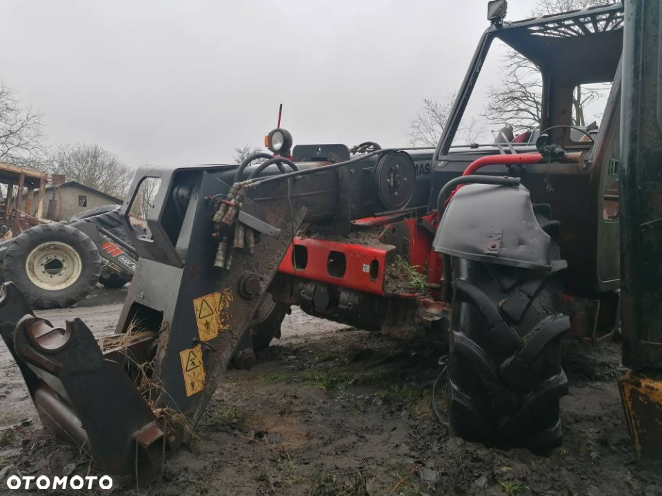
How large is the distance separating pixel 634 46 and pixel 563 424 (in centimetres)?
189

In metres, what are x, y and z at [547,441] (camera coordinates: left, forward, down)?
(-0.91, 2.27, 0.81)

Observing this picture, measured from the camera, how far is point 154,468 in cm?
236

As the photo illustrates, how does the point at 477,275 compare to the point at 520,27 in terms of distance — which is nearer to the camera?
the point at 477,275

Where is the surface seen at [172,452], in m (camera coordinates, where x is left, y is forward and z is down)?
(0.73, 2.51, 0.95)

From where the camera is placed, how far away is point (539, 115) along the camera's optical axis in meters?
3.92

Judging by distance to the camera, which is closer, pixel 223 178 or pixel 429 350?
pixel 223 178

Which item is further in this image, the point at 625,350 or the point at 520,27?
the point at 520,27

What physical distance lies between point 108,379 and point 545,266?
5.90 feet

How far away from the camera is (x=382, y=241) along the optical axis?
3.47m

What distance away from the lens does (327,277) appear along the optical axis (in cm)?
362

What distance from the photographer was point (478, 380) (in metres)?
2.15

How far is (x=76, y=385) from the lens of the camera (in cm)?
215

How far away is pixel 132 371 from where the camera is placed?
2596mm

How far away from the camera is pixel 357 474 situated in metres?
2.53

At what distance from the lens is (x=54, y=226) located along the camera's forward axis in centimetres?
826

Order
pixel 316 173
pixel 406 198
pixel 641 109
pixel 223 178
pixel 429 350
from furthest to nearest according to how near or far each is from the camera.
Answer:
pixel 429 350, pixel 406 198, pixel 316 173, pixel 223 178, pixel 641 109

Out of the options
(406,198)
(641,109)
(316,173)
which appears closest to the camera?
(641,109)

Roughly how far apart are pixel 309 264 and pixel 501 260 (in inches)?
71.4

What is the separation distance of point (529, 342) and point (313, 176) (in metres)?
1.61

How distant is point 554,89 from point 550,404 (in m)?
2.50

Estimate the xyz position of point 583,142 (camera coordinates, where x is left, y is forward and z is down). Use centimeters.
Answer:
(-162, 350, -68)

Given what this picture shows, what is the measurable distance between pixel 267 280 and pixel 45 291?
652 cm
